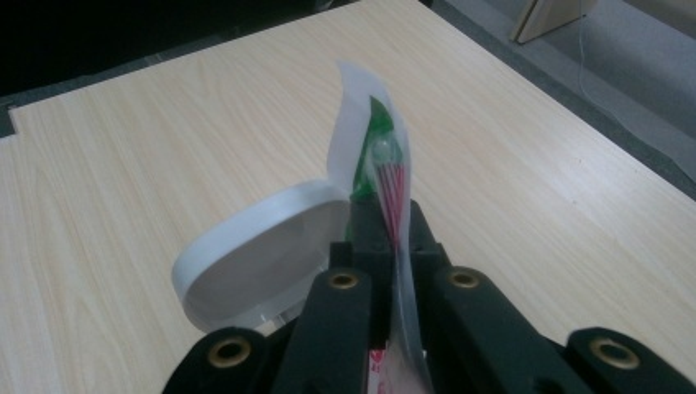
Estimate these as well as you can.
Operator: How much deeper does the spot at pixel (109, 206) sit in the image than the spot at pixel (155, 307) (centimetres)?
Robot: 4.2
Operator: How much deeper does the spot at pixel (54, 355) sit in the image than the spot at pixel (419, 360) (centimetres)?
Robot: 17.3
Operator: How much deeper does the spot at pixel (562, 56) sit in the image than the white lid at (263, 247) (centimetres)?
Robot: 137.8
